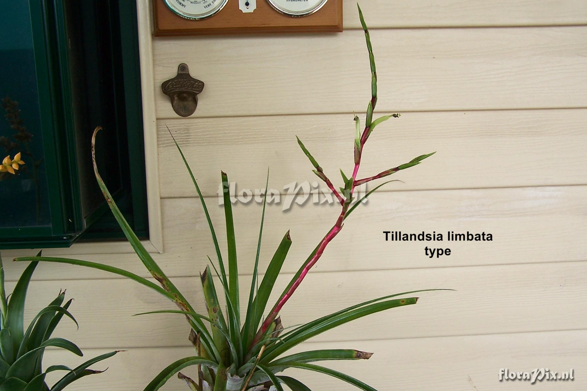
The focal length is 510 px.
is the point at (303, 72) further away than 100 centimeters from cam
Answer yes or no.
No

is the branched inflorescence at pixel (347, 181) further away than 40 centimeters from cam
Answer yes or no.
Yes

is the wall-mounted bottle opener at pixel (183, 91) further away than 40 centimeters from cam
Answer yes or no.
Yes

is the green strap-shaped leaf at pixel (135, 239) further away than 37 centimeters from cam
Answer yes or no.
Yes

is the point at (34, 16) further away than 120 centimeters from cam
Answer yes or no.
No

is the point at (497, 233) further away than 51 centimeters from cam
Answer yes or no.
Yes

